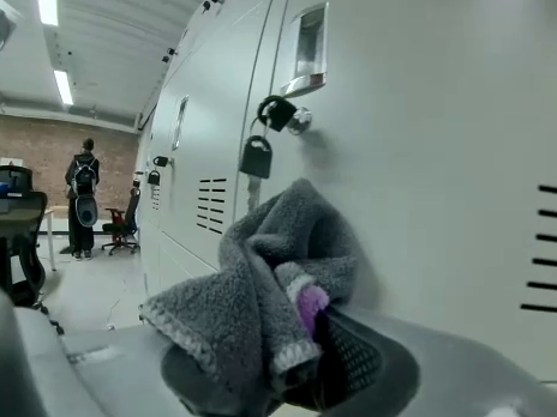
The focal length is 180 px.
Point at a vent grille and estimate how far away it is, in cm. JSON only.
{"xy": [210, 206], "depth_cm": 20.2}
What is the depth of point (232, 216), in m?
0.174
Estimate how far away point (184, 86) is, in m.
0.320
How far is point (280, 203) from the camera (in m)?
0.111
